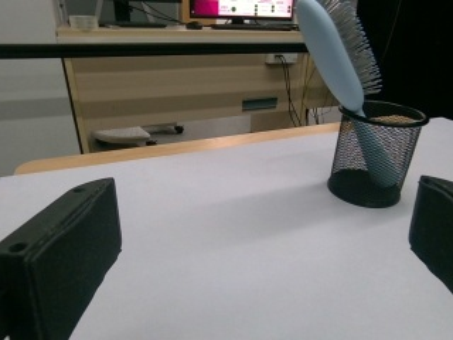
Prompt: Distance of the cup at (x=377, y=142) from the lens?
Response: 30.1 cm from the camera.

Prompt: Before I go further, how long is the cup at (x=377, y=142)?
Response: It comes to about 12.5 cm.

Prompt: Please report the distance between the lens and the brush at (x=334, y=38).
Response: The camera is 25.8 cm from the brush at (x=334, y=38).

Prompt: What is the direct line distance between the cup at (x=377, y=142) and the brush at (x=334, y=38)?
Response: That's roughly 11.0 cm.

